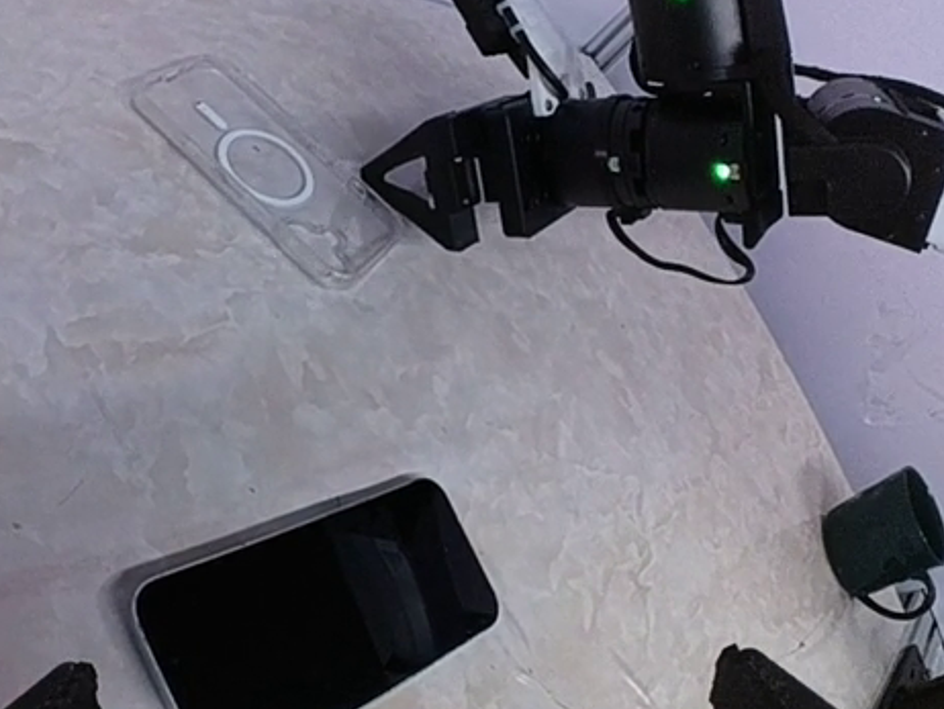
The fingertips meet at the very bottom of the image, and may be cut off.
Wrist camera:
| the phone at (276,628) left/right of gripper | Left. |
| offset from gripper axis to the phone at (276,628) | 1.7 in left and 4.0 in down. |
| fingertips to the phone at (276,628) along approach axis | 4.1 in. |
